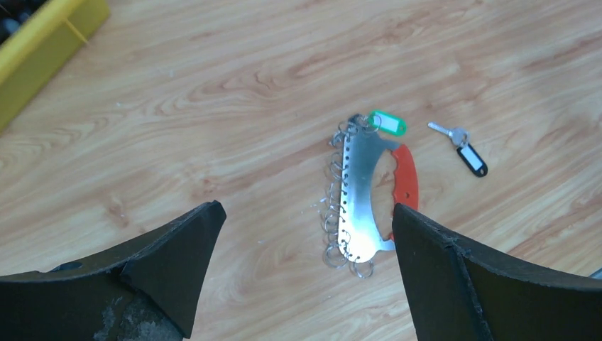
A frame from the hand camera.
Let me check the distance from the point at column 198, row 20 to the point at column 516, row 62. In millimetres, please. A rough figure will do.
Measured in 3D, the distance from the point at column 198, row 20 to the point at column 516, row 62 is 411 mm.
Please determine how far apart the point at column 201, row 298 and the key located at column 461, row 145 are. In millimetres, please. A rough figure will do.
Going straight from the point at column 201, row 298 to the key located at column 461, row 145 covers 333 mm.
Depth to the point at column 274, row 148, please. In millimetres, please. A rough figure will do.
The point at column 274, row 148 sits 338 mm from the camera.
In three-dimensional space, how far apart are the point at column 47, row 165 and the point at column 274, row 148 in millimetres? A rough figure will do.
The direct distance between the point at column 47, row 165 and the point at column 274, row 148 works out to 228 mm.
